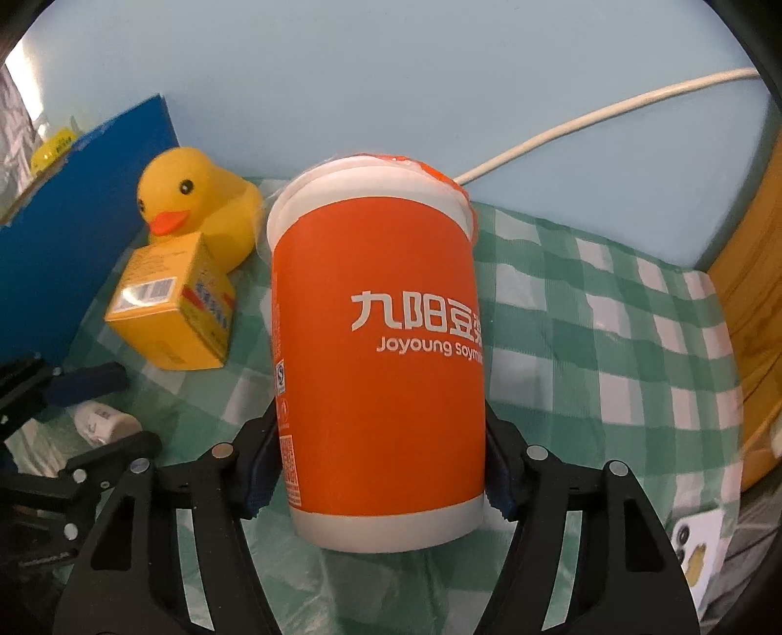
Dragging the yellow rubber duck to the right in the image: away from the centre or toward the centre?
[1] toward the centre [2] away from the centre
1
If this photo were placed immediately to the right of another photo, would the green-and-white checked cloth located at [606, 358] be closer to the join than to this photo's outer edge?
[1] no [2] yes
1
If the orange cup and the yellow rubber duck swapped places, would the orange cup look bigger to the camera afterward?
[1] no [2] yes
1
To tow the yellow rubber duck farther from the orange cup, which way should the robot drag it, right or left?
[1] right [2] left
2
